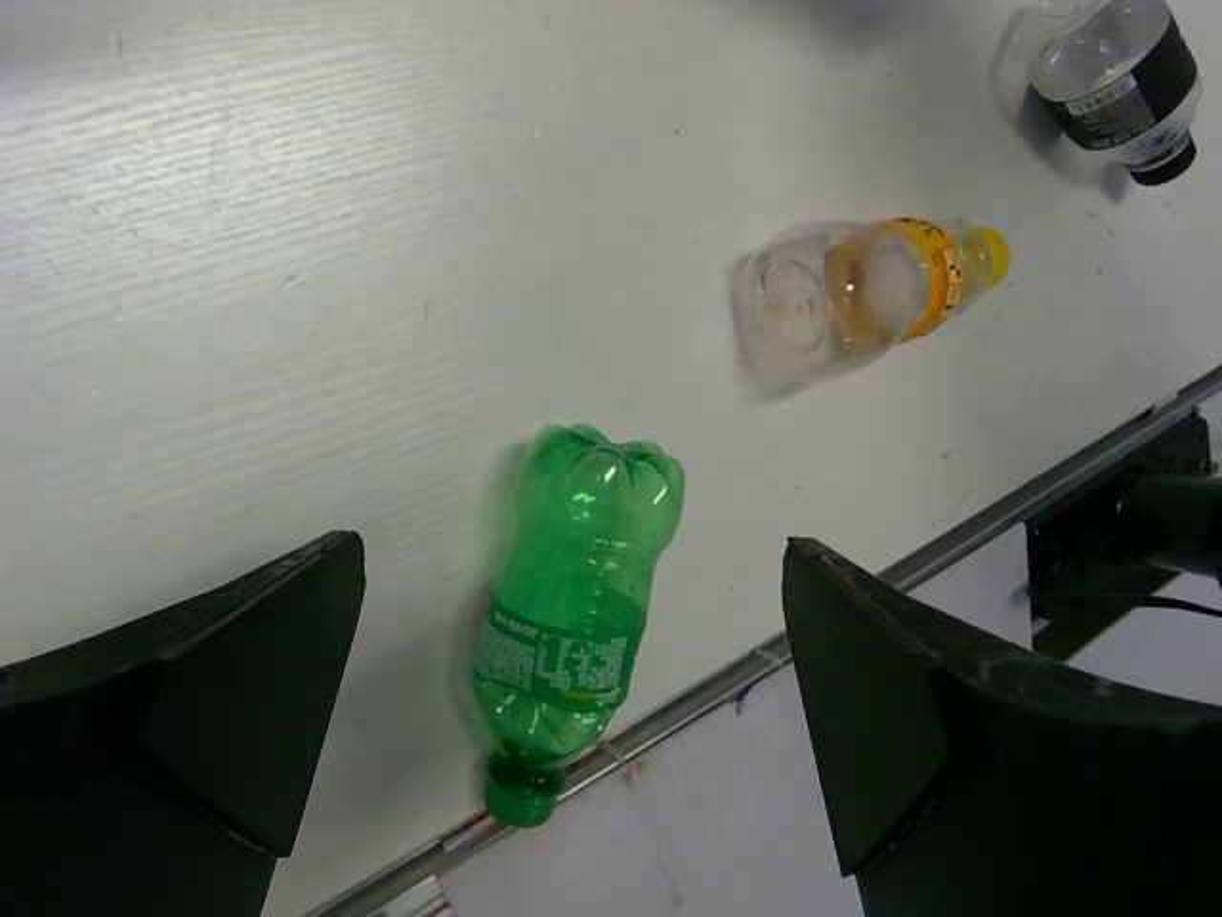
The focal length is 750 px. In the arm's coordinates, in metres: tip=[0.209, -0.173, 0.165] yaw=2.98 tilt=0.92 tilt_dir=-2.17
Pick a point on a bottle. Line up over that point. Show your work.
Bottle: at (600, 505)
Spot straight below the gripper: (390, 480)
Offset right in the picture ≈ 0.058 m
Offset up in the picture ≈ -0.006 m
Picture right, in the arm's axes = (cos(yaw), sin(yaw)) = (cos(2.98), sin(2.98)) = (-0.987, 0.161)
Picture up, in the arm's axes = (-sin(yaw), cos(yaw)) = (-0.161, -0.987)
Move = offset right × picture right + offset up × picture up = 0.058 × (-0.987, 0.161) + (-0.006) × (-0.161, -0.987) = (-0.056, 0.015) m
New position = tip + move = (0.209, -0.173) + (-0.056, 0.015) = (0.153, -0.158) m
Length of the move = √((-0.056)² + 0.015²) = 0.058 m
Lined up to begin with (within 0.02 m)? 0.058 ≥ 0.02, so no
